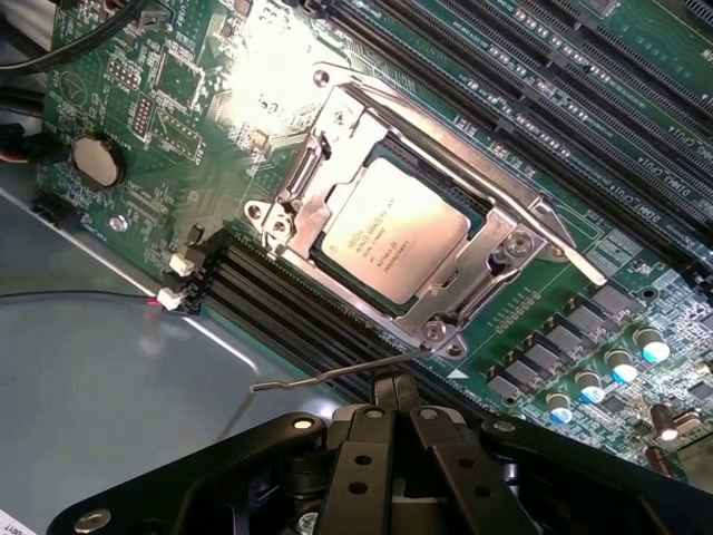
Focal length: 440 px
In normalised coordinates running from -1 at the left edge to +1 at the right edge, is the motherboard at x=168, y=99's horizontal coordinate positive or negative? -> Negative.
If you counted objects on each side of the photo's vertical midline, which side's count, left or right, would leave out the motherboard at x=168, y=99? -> Right.
